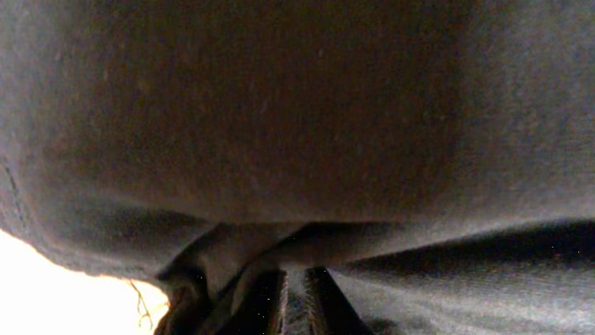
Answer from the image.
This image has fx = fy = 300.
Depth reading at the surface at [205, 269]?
approximately 101mm

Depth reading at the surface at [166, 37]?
approximately 65mm

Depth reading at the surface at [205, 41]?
approximately 64mm

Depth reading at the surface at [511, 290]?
approximately 88mm

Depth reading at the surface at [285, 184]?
approximately 76mm

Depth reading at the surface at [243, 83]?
approximately 68mm

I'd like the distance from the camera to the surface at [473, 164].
approximately 69mm

